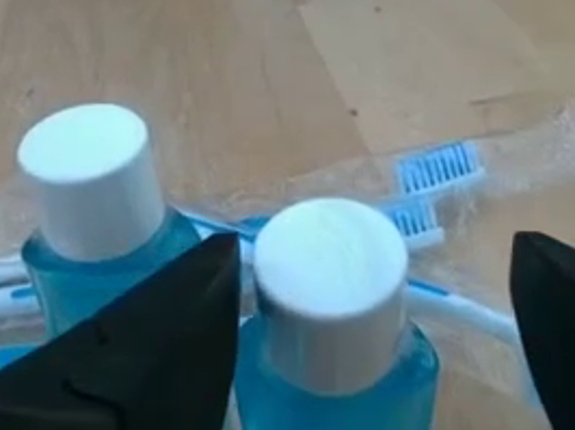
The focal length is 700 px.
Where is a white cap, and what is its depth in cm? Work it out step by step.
Location: (331, 245)
Edges: (331, 199), (331, 394)
Apparent size = 394 - 199 = 195 px
Real size ≈ 2.9 cm
Distance = focal length × real size / apparent size = 700 × 2.9 / 195 = 10.4 cm
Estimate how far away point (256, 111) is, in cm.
27.9
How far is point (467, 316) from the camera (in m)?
0.17
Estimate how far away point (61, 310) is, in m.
0.13
